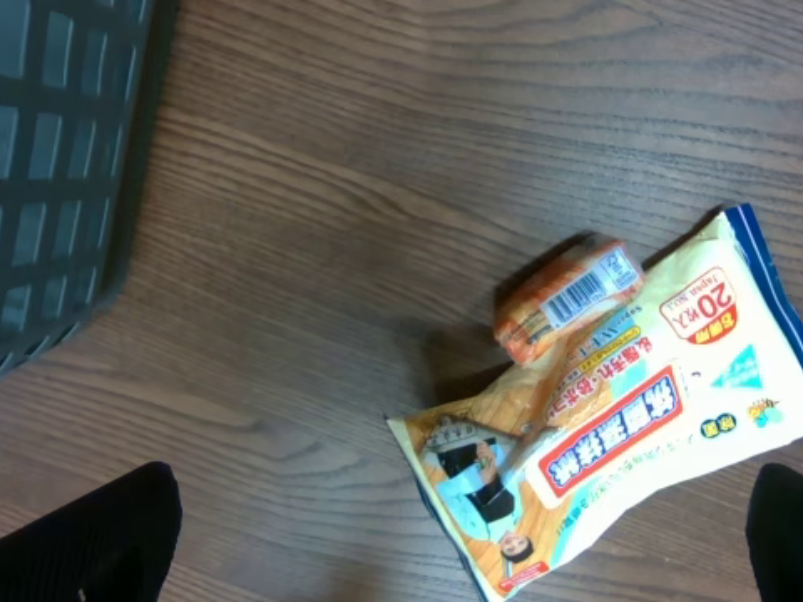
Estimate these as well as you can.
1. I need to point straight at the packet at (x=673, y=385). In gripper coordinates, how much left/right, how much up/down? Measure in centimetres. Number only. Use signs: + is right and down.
11.4, 9.0
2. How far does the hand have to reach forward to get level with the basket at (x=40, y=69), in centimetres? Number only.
14.2
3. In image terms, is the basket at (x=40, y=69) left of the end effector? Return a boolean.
true
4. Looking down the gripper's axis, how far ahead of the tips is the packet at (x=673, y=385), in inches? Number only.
6.4
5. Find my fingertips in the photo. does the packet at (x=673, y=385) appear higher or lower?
higher
